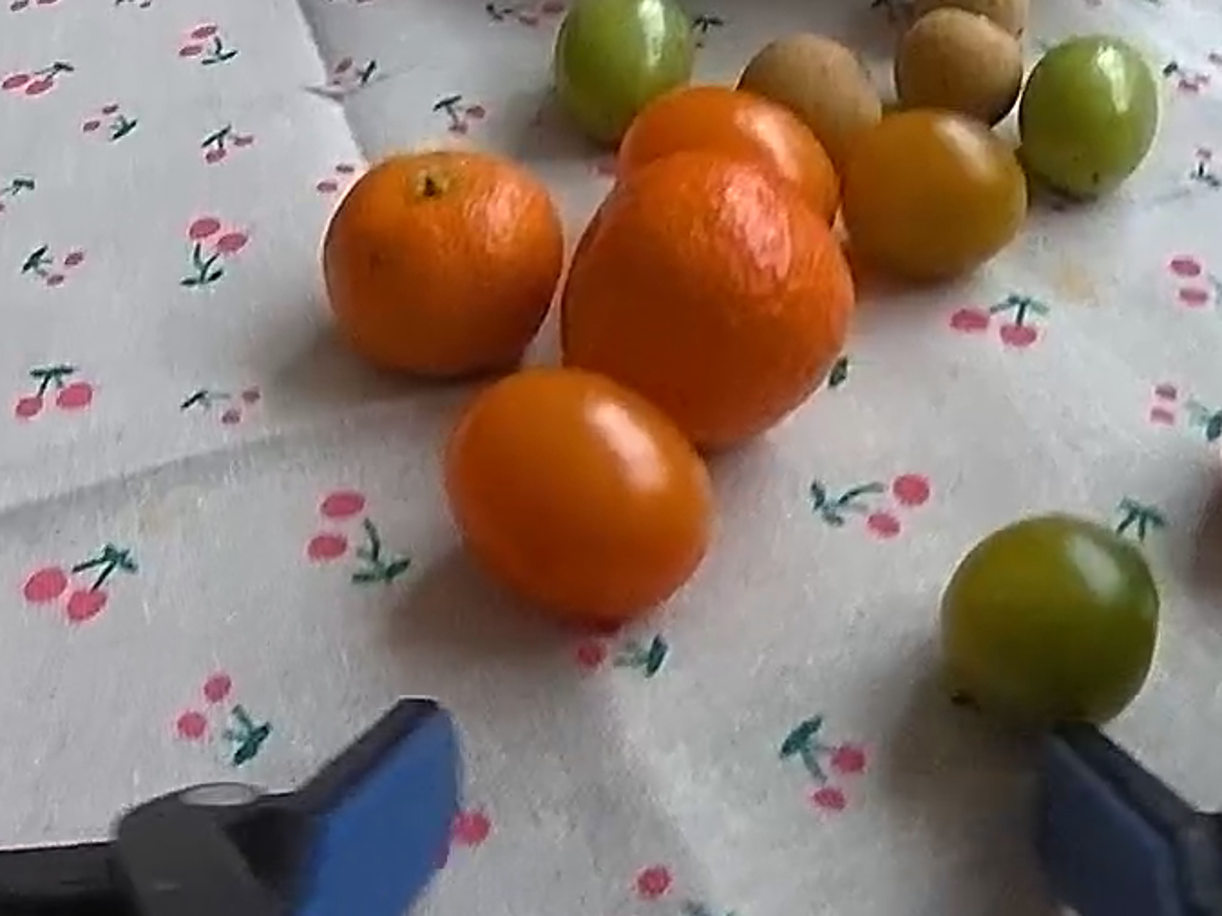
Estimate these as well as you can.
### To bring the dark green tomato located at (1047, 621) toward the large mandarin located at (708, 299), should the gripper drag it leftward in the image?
Yes.

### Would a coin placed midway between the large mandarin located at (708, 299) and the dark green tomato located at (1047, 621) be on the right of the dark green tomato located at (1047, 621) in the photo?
No.

